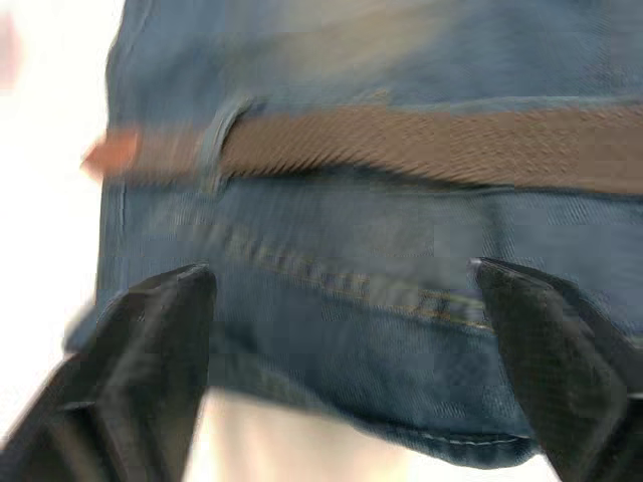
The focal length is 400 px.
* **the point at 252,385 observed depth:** 15 cm
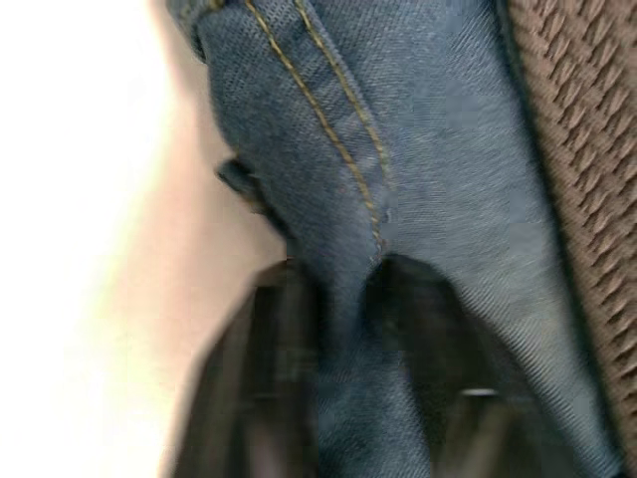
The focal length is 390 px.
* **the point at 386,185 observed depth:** 9 cm
